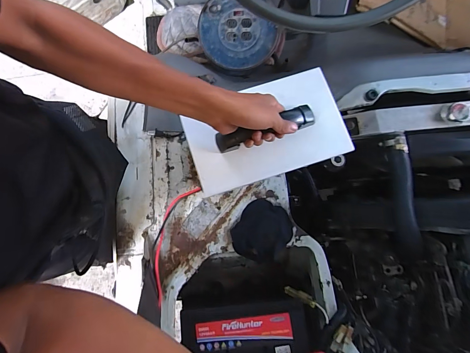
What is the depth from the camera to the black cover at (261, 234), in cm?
68.0
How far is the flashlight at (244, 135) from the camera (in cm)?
49.3
